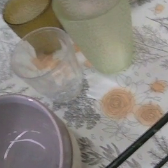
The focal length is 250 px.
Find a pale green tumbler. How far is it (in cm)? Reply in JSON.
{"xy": [96, 18], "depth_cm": 23.3}
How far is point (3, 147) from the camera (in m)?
0.256
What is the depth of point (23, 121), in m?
0.251
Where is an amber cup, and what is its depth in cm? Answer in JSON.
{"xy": [29, 9], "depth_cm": 33.8}
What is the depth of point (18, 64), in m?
0.299
